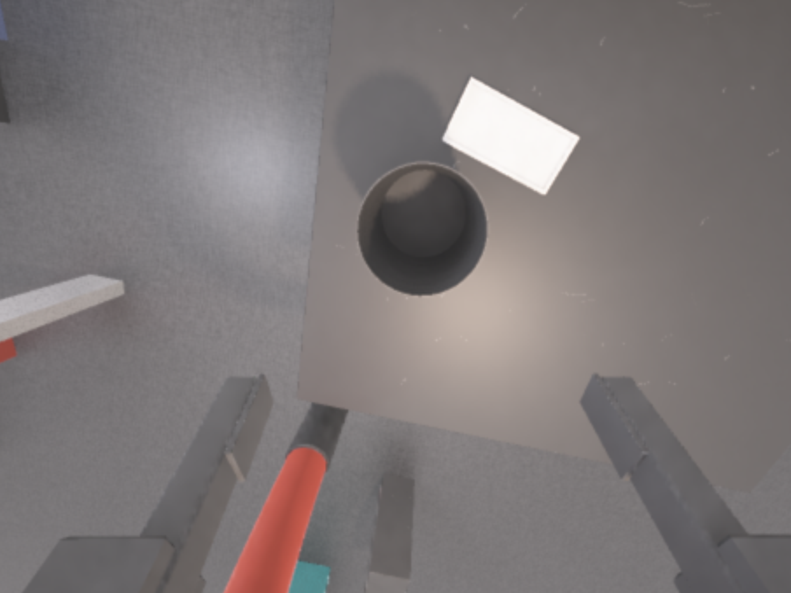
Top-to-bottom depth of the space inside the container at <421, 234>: 18.2 centimeters
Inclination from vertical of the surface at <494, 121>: 90°
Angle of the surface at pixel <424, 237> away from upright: 90°
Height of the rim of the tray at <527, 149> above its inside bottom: 0.8 centimeters
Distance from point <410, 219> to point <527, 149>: 18.0 centimeters
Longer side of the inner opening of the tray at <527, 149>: 14.9 centimeters
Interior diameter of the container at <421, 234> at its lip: 12.6 centimeters
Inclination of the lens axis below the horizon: 71°
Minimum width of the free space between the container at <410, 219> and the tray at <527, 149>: 3.5 centimeters
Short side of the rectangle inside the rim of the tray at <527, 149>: 6.8 centimeters
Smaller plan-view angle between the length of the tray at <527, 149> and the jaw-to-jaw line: 25°
